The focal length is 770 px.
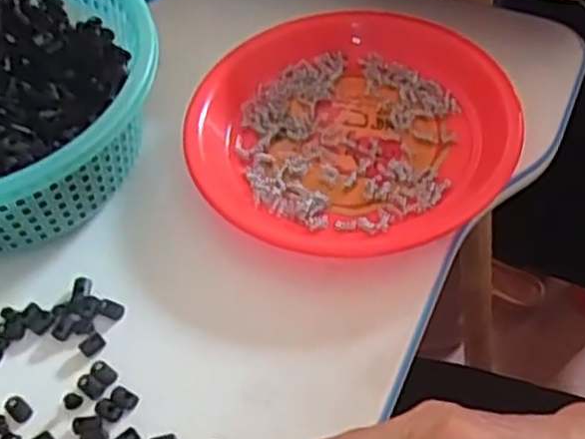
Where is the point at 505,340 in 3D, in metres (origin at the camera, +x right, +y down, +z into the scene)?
(0.353, 0.200, 1.229)

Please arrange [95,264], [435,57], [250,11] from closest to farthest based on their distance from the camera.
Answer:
[95,264] < [435,57] < [250,11]

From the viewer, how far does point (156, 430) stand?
447 millimetres

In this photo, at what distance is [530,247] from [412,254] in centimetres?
60.9

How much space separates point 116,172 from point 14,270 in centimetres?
9.2

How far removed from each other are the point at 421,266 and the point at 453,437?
8.49 inches

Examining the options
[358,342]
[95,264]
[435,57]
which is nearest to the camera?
[358,342]

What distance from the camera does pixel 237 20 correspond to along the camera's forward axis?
2.424 feet

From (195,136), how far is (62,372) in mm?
180

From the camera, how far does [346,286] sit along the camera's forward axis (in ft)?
1.555

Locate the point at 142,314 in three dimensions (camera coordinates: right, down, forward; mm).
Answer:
(-95, 62, 502)

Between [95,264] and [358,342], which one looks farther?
[95,264]

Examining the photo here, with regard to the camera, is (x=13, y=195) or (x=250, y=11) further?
(x=250, y=11)

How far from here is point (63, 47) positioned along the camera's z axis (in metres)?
0.614

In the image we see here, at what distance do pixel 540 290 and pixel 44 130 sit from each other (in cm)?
85.4

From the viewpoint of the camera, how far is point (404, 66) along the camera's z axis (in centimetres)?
60.1

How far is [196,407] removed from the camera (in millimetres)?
453

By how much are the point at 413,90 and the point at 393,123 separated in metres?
0.037

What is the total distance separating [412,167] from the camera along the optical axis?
1.770ft

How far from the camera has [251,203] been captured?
21.08 inches

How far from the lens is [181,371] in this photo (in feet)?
1.547

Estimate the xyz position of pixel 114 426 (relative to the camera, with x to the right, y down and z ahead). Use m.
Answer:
(-0.103, 0.121, 0.452)
